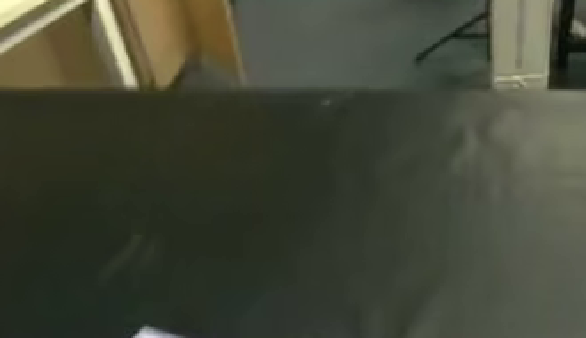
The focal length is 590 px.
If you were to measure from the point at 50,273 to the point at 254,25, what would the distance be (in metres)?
2.751

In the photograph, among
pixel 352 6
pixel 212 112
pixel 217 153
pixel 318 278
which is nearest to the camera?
pixel 318 278

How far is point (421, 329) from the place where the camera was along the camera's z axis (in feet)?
1.023

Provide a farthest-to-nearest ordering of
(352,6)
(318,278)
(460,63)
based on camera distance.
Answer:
(352,6), (460,63), (318,278)

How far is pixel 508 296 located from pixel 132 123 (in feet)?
1.286

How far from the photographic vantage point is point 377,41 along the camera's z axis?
8.614 feet

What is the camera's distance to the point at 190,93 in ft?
1.989

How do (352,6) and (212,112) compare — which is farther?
(352,6)

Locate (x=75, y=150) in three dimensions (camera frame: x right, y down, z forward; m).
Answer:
(-0.198, -0.016, 0.552)

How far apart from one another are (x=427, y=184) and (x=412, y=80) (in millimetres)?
1916

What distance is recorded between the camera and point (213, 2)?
227.9 cm

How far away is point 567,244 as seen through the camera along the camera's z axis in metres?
0.344

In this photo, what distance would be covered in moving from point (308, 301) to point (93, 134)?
0.321m

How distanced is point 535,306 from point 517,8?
3.113 ft

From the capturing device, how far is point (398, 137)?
0.473 meters

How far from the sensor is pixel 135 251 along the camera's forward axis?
1.362ft

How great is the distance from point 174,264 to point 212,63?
2.212m

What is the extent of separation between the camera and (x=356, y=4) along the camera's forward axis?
3.048 m

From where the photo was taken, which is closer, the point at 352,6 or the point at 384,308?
the point at 384,308

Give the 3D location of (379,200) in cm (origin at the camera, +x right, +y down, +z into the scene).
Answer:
(6.1, 2.2, 41.2)

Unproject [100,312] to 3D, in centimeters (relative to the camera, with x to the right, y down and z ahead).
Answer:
(-12.2, 9.1, 37.2)

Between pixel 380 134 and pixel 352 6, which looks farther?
pixel 352 6

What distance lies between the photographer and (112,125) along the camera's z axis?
57.9cm
